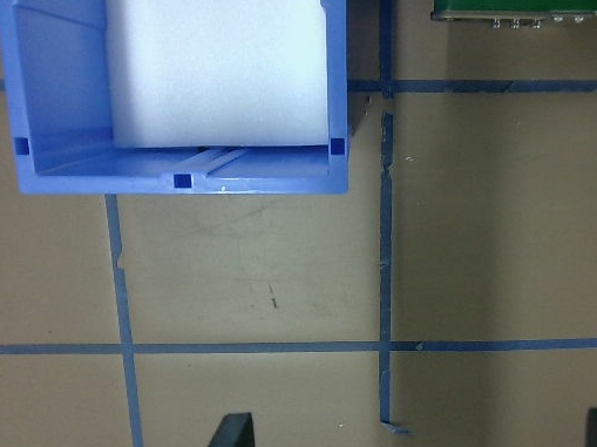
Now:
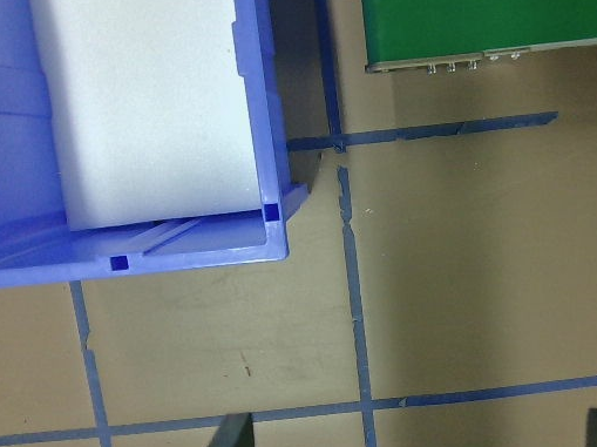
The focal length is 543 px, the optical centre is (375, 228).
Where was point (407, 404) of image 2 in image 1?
[424, 348]
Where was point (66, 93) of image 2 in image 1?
[123, 7]
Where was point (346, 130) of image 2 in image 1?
[396, 77]
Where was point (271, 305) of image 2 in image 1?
[303, 242]
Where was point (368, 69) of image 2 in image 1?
[434, 16]
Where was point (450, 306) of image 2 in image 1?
[476, 260]
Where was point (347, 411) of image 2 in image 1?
[366, 349]
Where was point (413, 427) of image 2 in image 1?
[426, 370]
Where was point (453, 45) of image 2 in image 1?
[522, 0]
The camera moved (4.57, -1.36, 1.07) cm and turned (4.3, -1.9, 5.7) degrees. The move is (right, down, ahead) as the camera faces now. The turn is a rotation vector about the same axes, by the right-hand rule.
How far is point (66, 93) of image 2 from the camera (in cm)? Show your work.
In image 1: (123, 7)
Lens distortion: small
With the camera's turn undone = (123, 7) rotated by (-4.3, 1.9, -5.7) degrees = (133, 80)
Disparity in x = 133 - 66 = 67 px
Pixels from centre = 133 - 375 = -242 px
Depth = (focal length × move right - pixels from centre × move ahead) / disparity = (543 × 4.57 - (-242) × 1.07) / 67 = (2481.51 - (-258.94)) / 67 = 2740.45 / 67 = 40.9 cm
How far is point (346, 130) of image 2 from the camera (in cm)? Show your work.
In image 1: (396, 77)
Lens distortion: small
With the camera's turn undone = (396, 77) rotated by (-4.3, 1.9, -5.7) degrees = (401, 118)
Disparity in x = 401 - 346 = 55 px
Pixels from centre = 401 - 375 = 26 px
Depth = (focal length × move right - pixels from centre × move ahead) / disparity = (543 × 4.57 - 26 × 1.07) / 55 = (2481.51 - 27.82) / 55 = 2453.69 / 55 = 44.6 cm
